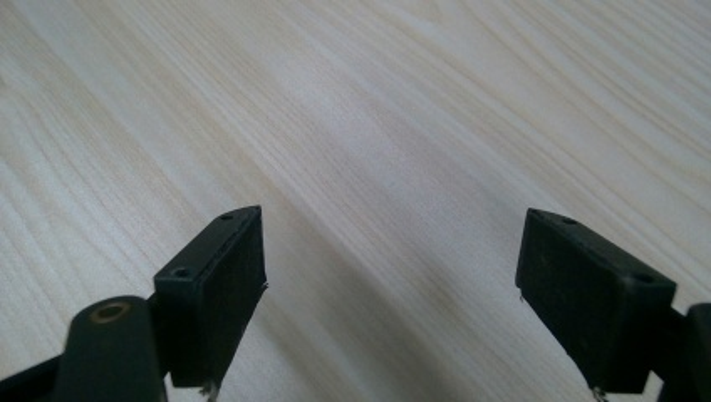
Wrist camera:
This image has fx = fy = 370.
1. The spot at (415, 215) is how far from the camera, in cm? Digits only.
13.8
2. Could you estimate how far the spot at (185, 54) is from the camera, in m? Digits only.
0.151
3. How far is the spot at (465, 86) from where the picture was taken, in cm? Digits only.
15.4
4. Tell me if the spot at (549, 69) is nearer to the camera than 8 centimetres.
no
